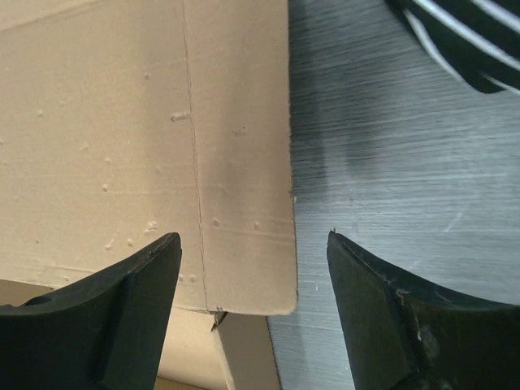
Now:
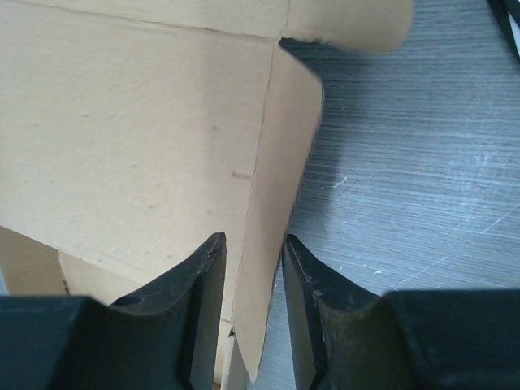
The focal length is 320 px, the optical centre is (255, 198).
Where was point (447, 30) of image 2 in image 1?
[353, 32]
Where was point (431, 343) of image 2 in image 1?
on the gripper
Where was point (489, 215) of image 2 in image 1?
[450, 212]
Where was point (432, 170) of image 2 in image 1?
[379, 175]
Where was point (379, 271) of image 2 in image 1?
hidden
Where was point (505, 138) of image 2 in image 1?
[444, 130]
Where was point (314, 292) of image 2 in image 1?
on the gripper
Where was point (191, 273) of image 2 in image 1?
on the gripper
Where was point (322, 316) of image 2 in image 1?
on the gripper
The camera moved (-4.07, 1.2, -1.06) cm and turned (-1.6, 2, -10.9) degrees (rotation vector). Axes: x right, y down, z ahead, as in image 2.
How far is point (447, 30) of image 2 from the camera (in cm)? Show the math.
In image 1: (353, 32)
Lens distortion: small
Corrected for the turn = (353, 32) rotated by (1.6, -2, 10.9) degrees = (373, 43)
Parallax in x = 373 − 447 = -74 px
Pixels from centre = 373 − 255 = 118 px
Depth = (focal length × move right − pixels from centre × move ahead) / parallax = (320 × (-4.07) − 118 × (-1.06)) / (-74) = (-1302.4 − (-125.08)) / (-74) = -1177.32 / (-74) = 15.9 cm
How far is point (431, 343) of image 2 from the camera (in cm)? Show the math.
In image 1: it moves with the camera, so can't triangulate
Depth by eye ≈ 3.1 cm
